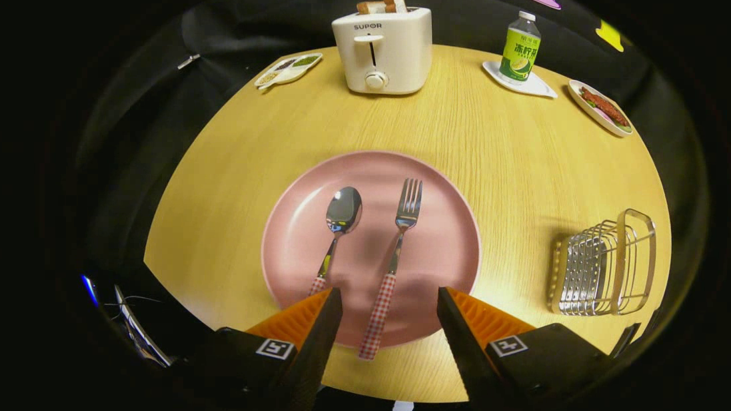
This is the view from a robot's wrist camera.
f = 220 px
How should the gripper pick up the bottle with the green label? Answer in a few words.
Grip its sides, keep it upright
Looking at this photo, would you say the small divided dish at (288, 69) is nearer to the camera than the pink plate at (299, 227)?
No
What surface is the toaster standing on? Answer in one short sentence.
It is standing on a light wood-grain tabletop.
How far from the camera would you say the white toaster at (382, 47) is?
The white toaster at (382, 47) sits about 8.3 in away.
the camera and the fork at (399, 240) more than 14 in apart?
No
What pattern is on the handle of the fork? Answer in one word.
Checkered
